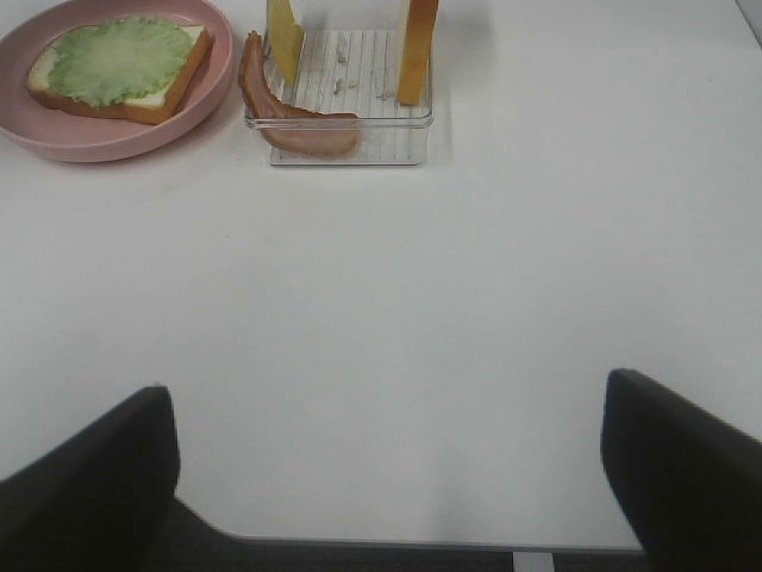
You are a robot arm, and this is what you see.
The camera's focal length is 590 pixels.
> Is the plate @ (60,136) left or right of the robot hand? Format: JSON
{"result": "left"}
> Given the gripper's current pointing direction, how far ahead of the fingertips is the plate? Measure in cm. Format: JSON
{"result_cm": 37.1}
